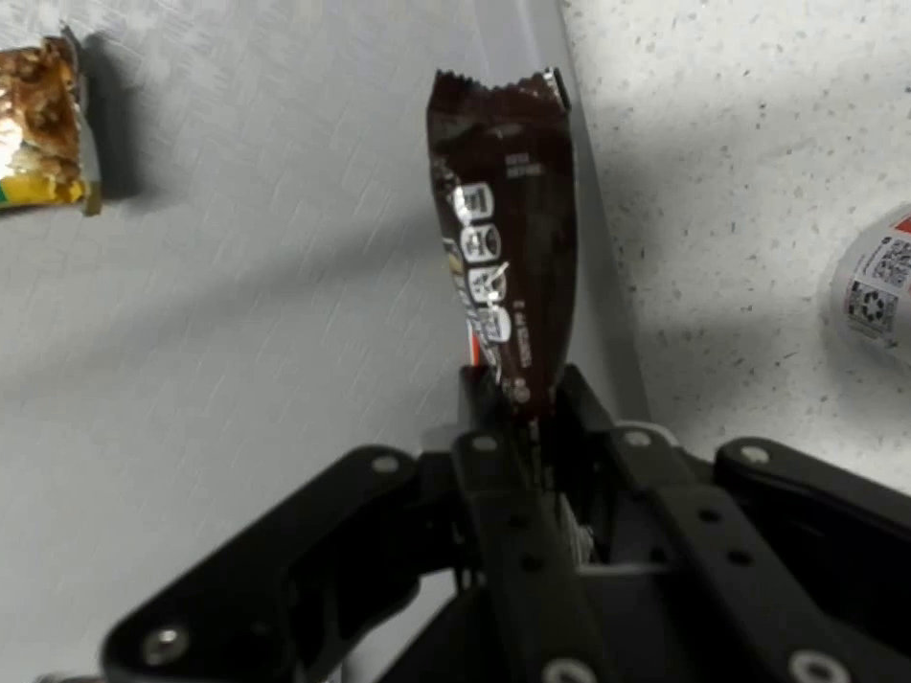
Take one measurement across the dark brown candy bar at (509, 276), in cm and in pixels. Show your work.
Physical span ≈ 6.6 cm
Endpoints: (496, 88), (520, 420)
Span in the image = √((520 − 496)² + (420 − 88)²) = 333 px
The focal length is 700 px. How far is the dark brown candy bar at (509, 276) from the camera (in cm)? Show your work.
Depth = focal length × physical span / span in the image = 700 × 6.6 / 333 = 13.9 cm
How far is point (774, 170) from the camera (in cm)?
22.4
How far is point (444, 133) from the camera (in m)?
0.131
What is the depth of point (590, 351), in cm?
22.9
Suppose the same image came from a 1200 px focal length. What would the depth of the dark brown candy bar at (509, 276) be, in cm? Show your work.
Depth = focal length × physical span / span in the image = 1200 × 6.6 / 333 = 23.8 cm
